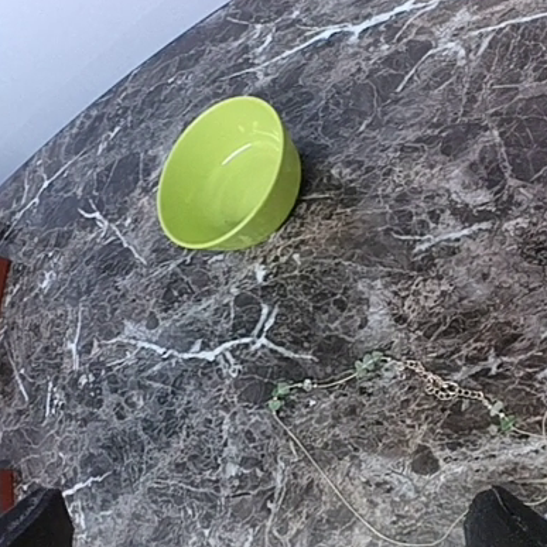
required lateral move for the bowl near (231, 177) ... left
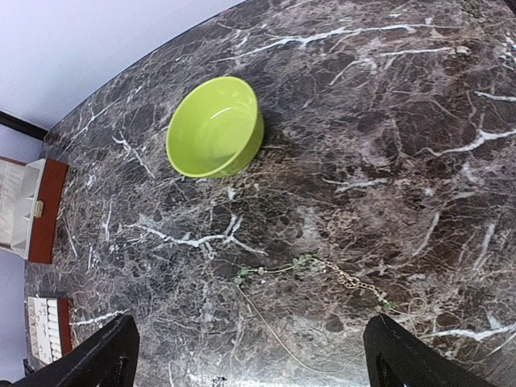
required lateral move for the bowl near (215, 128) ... left
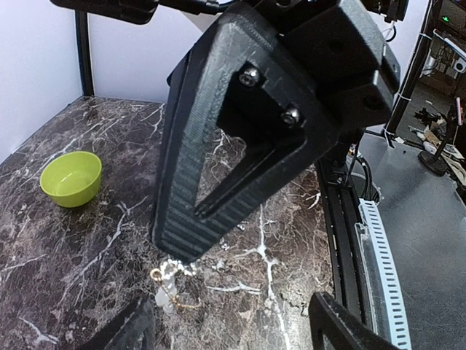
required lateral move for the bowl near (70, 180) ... left
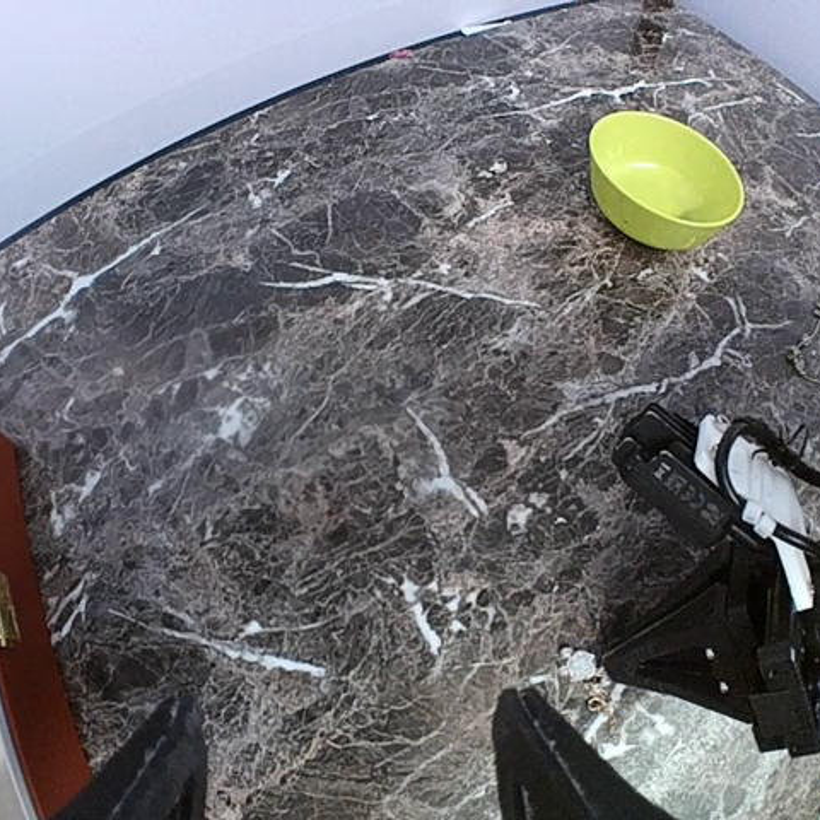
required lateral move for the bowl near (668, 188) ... right
